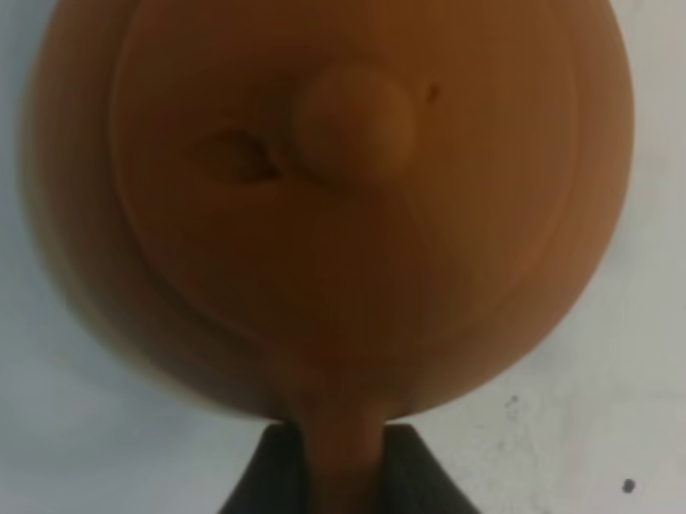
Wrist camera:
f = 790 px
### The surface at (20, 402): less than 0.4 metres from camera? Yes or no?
Yes.

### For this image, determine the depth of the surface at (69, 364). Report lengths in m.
0.17 metres from the camera.

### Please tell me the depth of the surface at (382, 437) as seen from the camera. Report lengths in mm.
Somewhere near 111 millimetres.

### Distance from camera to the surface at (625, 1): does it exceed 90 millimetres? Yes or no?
Yes.

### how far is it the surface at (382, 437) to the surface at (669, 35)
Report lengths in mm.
Best guess: 112 millimetres.

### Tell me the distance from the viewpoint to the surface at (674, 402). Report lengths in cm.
Estimated at 18 centimetres.

